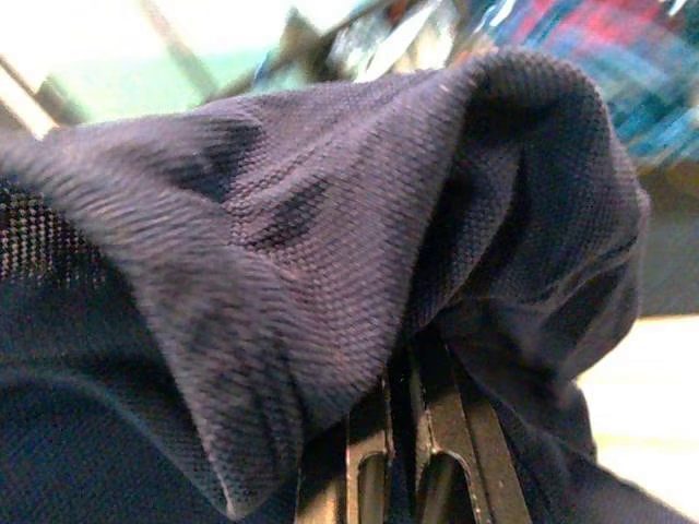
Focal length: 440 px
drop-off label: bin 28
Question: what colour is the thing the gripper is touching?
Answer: dark navy, slightly purplish

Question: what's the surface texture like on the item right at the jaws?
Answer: fine bumpy weave

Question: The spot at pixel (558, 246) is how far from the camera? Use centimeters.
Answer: That's 7.7 centimeters.

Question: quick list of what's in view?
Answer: dark cloth, gripper jaws, blurry multicoloured background items

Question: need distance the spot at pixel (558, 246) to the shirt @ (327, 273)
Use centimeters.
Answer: approx 4.1 centimeters

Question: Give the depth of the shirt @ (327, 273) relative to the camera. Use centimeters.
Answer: It's 6.5 centimeters away.

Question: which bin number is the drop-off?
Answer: The drop-off is bin 28.

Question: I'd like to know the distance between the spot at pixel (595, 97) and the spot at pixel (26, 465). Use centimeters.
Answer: Straight line: 11.3 centimeters.

